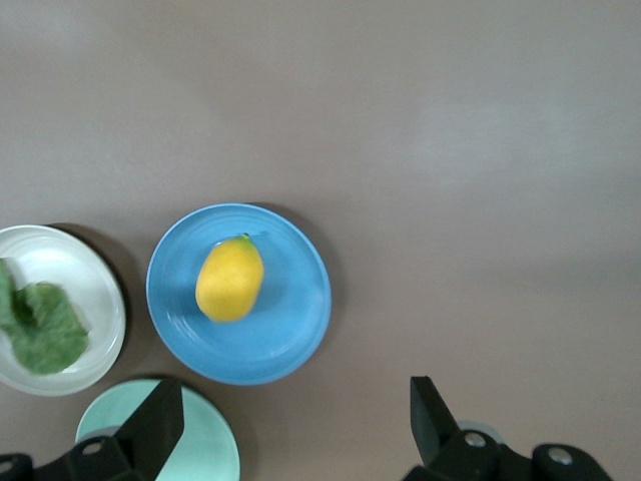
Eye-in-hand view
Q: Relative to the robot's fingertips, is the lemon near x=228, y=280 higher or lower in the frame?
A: higher
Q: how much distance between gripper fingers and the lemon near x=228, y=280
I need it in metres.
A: 0.214
